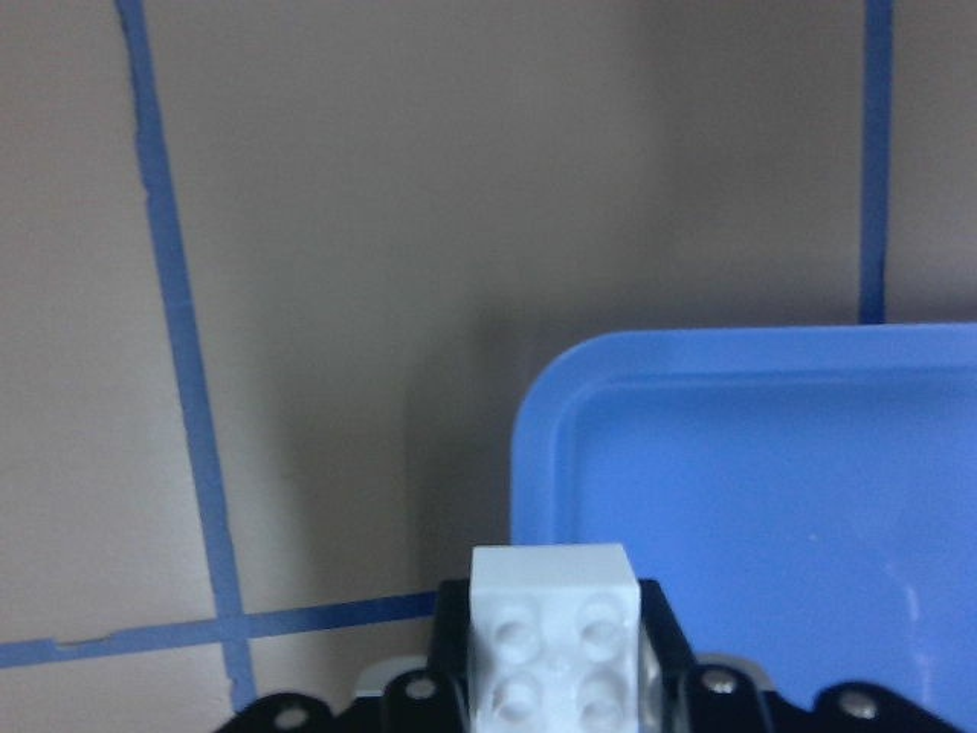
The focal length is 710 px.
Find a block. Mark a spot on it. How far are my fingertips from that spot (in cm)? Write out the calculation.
Where the fingertips would meet: at (547, 623), depth ≈ 16.0 cm
Block: at (554, 607), depth ≈ 13.2 cm
Ahead = object depth - fingertip depth = 13.2 - 16.0 = -2.8 cm
Right of the fingertips ≈ -0.1 cm
Down from the fingertips ≈ -1.3 cm
Straight-line distance = √(ahead² + right² + down²) = √((-2.8)² + (-0.1)² + (-1.3)²) = 3.1 cm
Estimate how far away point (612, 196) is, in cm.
23.5
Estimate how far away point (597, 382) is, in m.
0.24
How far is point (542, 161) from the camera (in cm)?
23.2
